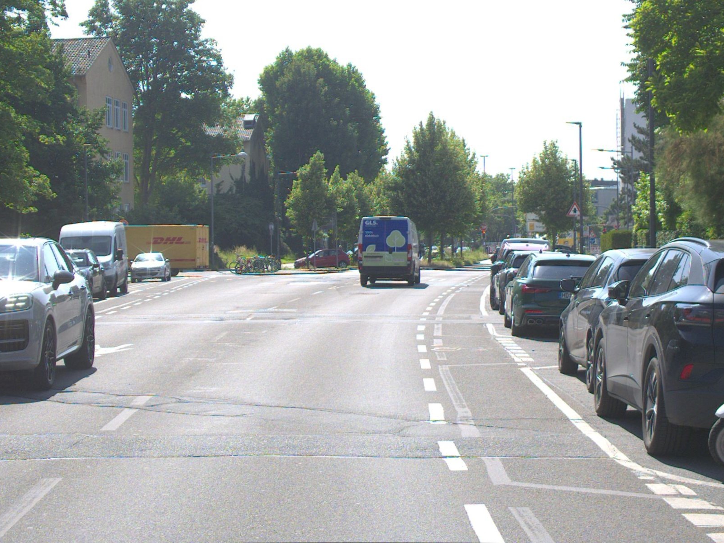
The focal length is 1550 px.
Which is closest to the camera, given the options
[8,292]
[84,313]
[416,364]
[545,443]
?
[545,443]

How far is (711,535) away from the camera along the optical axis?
8.25 metres

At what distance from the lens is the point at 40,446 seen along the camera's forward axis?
12.0 metres

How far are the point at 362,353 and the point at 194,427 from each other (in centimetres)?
868

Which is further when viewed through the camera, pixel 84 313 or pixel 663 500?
pixel 84 313

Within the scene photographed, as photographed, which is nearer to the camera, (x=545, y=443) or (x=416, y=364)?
(x=545, y=443)

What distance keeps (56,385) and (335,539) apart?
388 inches

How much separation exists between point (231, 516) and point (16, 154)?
52289 millimetres

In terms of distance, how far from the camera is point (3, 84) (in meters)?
62.0

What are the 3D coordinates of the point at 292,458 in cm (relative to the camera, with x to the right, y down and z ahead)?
(-51, 135, 1126)

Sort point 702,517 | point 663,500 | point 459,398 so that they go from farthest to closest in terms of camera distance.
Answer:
point 459,398
point 663,500
point 702,517

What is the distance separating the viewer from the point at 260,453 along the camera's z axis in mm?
11479

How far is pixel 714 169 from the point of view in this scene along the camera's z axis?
29469 millimetres

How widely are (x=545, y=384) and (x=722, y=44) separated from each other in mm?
7320

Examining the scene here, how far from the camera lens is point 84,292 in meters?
18.4

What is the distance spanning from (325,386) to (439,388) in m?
1.24

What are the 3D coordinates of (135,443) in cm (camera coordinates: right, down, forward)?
(-180, 135, 1225)

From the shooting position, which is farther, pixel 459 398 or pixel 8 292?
pixel 8 292

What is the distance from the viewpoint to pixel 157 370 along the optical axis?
761 inches

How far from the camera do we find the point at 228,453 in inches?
451

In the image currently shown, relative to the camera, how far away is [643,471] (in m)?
10.7

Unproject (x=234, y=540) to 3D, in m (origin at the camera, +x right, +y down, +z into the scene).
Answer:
(-0.66, 1.39, 8.06)

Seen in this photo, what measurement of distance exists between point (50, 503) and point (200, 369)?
9873 mm
